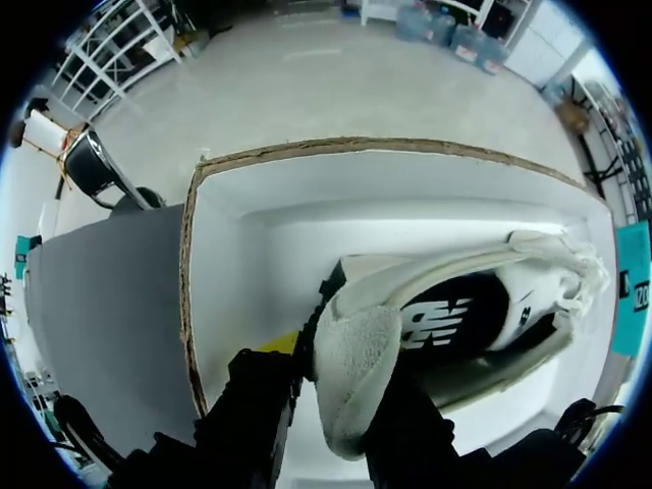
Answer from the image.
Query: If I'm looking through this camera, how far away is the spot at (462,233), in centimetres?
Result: The spot at (462,233) sits about 15.7 centimetres away.
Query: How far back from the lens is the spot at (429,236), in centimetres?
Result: Somewhere near 15.9 centimetres.
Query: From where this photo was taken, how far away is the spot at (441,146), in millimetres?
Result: The spot at (441,146) sits about 69 millimetres away.
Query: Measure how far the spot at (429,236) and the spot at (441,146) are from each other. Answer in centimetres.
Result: I'd say 10.2 centimetres.
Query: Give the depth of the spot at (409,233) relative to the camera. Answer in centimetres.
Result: That's 16.0 centimetres.
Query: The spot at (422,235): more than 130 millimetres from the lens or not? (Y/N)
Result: Y.
